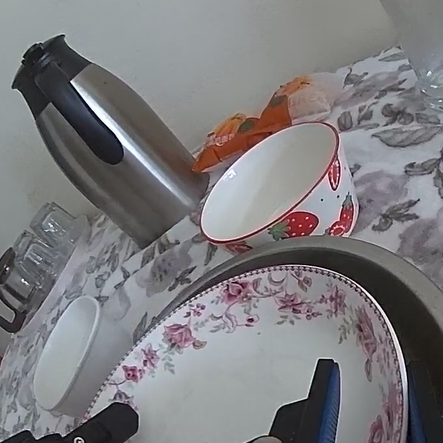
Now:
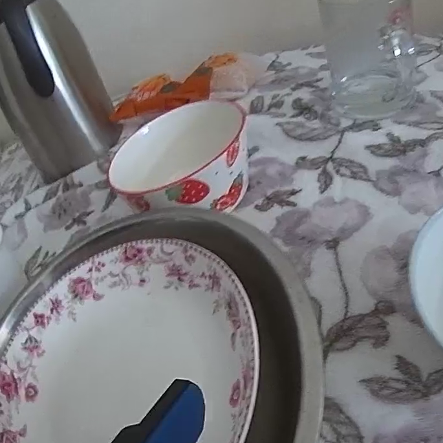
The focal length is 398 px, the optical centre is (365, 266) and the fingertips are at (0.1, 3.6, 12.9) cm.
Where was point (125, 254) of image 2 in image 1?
[228, 292]
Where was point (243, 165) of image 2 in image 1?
[349, 185]
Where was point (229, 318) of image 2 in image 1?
[361, 342]
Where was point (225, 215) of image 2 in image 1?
[341, 240]
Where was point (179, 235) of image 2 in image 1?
[288, 260]
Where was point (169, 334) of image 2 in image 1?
[293, 377]
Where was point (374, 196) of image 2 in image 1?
out of view
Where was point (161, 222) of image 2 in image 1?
[266, 255]
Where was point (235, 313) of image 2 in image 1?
[368, 335]
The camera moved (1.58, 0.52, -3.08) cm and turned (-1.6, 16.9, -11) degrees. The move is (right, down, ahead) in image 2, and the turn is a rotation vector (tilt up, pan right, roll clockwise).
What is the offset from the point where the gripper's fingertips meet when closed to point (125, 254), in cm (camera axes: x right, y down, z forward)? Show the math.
Match in image 1: (228, 292)
Lens distortion: too large to triangulate
Depth by eye ≈ 20.9 cm
Right of the camera ≈ -14.5 cm
Down from the camera ≈ -0.7 cm
From the fingertips = (right, down, depth) - fingertips = (-14.5, -0.7, 20.9) - (0.1, 3.6, 12.9) = (-14.6, -4.3, 8.0) cm
Would the fingertips close on that exact spot? no
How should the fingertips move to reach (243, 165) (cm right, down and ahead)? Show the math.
Match in image 1: (349, 185)
Lens distortion: too large to triangulate
Depth by eye ≈ 27.0 cm
Right of the camera ≈ -8.7 cm
Down from the camera ≈ -7.3 cm
From the fingertips = (right, down, depth) - fingertips = (-8.7, -7.3, 27.0) - (0.1, 3.6, 12.9) = (-8.8, -10.9, 14.1) cm
Would the fingertips close on that exact spot? no
